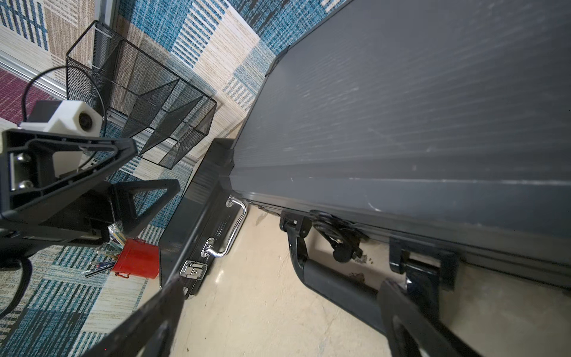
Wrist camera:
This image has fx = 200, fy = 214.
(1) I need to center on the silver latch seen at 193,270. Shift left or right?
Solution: left
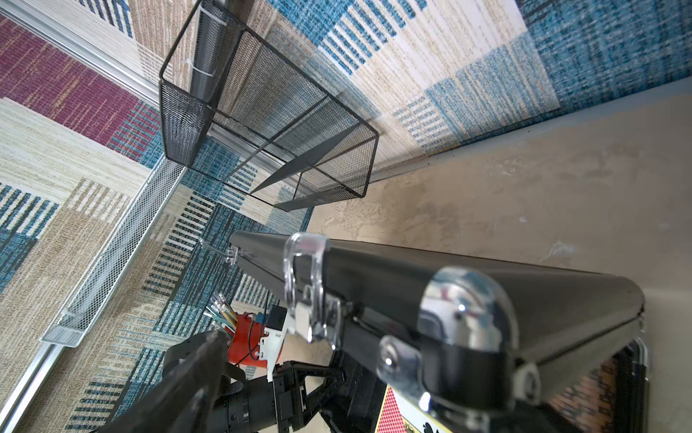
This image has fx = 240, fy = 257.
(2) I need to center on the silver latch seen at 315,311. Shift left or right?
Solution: left
